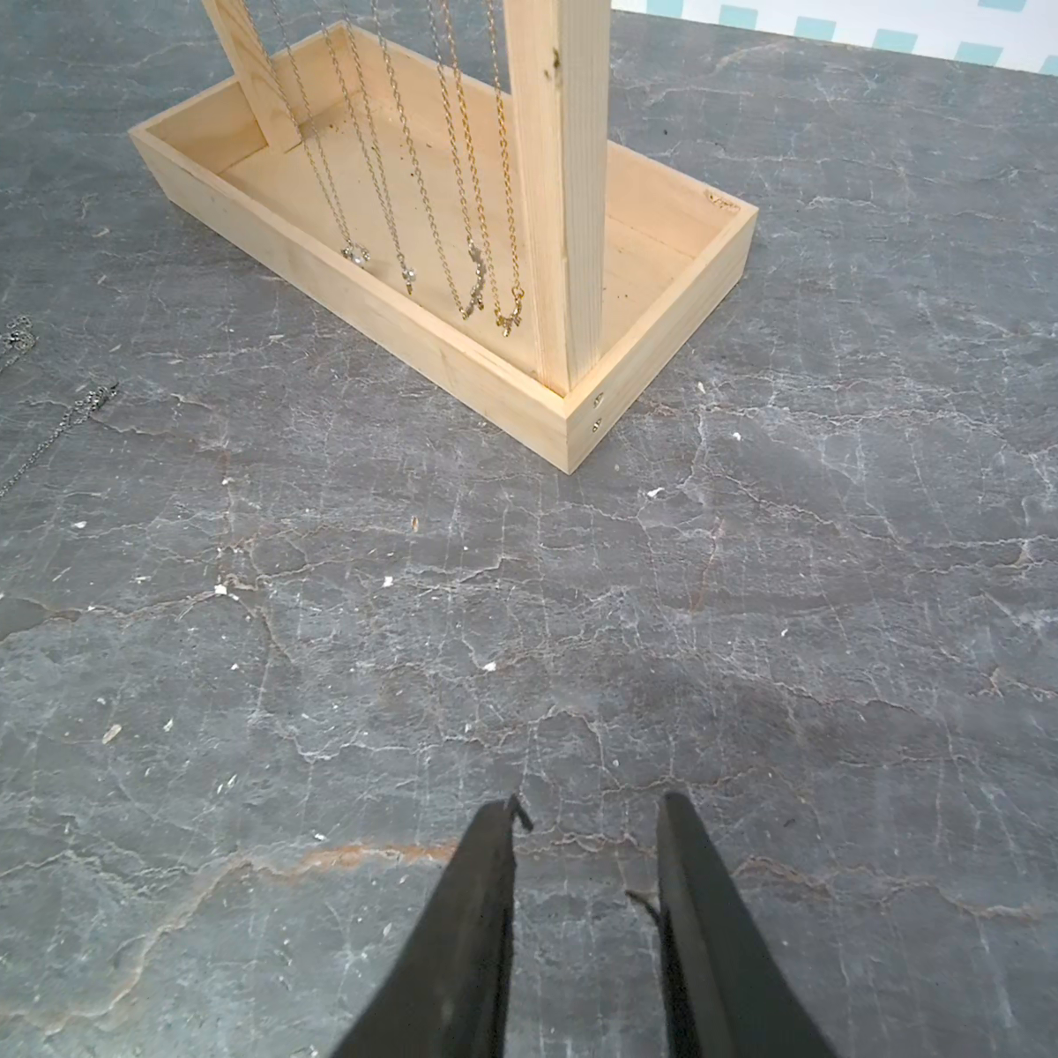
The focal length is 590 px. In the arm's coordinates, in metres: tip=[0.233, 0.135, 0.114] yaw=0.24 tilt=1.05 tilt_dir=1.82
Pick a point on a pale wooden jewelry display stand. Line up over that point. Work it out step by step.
Pale wooden jewelry display stand: at (635, 248)
Where the gripper would land: (589, 890)
Offset right in the picture ≈ 0.025 m
Offset up in the picture ≈ 0.287 m
Picture right, in the arm's axes = (cos(yaw), sin(yaw)) = (cos(0.24), sin(0.24)) = (0.971, 0.238)
Picture up, in the arm's axes = (-sin(yaw), cos(yaw)) = (-0.238, 0.971)
Move = offset right × picture right + offset up × picture up = 0.025 × (0.971, 0.238) + 0.287 × (-0.238, 0.971) = (-0.044, 0.285) m
Goal = tip + move = (0.233, 0.135) + (-0.044, 0.285) = (0.189, 0.420) m
Distance to move = √((-0.044)² + 0.285²) = 0.288 m
Lined up before the move (within 0.02 m)? 0.288 ≥ 0.02, so no
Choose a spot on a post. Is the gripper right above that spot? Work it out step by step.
Post: at (553, 160)
Where the gripper would land: (589, 890)
Offset right in the picture ≈ -0.010 m
Offset up in the picture ≈ 0.160 m
Picture right, in the arm's axes = (cos(yaw), sin(yaw)) = (cos(0.24), sin(0.24)) = (0.971, 0.238)
Picture up, in the arm's axes = (-sin(yaw), cos(yaw)) = (-0.238, 0.971)
Move = offset right × picture right + offset up × picture up = -0.010 × (0.971, 0.238) + 0.160 × (-0.238, 0.971) = (-0.048, 0.153) m
Goal = tip + move = (0.233, 0.135) + (-0.048, 0.153) = (0.185, 0.288) m
Distance to move = √((-0.048)² + 0.153²) = 0.160 m
Lined up (within 0.02 m)? 0.160 ≥ 0.02, so no
